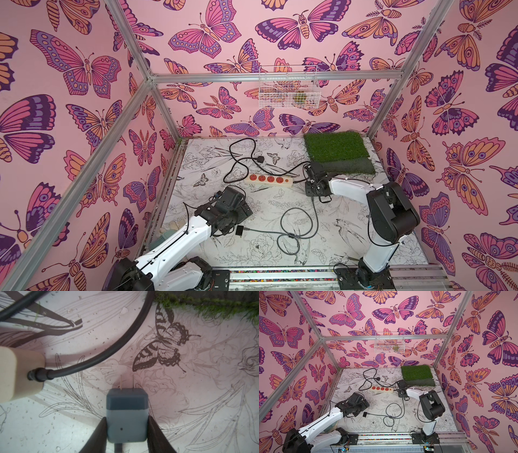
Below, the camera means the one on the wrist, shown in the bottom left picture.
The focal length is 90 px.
<question>is the surface at (79,407) behind the teal adapter at pixel (126,417) depth-wise
Write 1 for yes and 0 for no.</question>
<answer>1</answer>
<question>i need the depth for the surface at (49,322)
(in centimeters)</question>
<answer>around 10.5 cm</answer>
<question>Using depth, how far is the surface at (173,308) from the surface at (151,390)? (in centimeters)</question>
<answer>around 9.7 cm</answer>
<question>Depth reading at the surface at (77,440)? (in centimeters)</question>
<answer>around 11.0 cm</answer>
<question>Depth reading at the surface at (173,308)? (in centimeters)</question>
<answer>around 11.2 cm</answer>
<question>Find the depth of the surface at (51,323). (in centimeters)</question>
<answer>around 10.5 cm</answer>
<question>what is distance of the surface at (39,418) to the camera
(in centimeters)</question>
<answer>around 10.7 cm</answer>
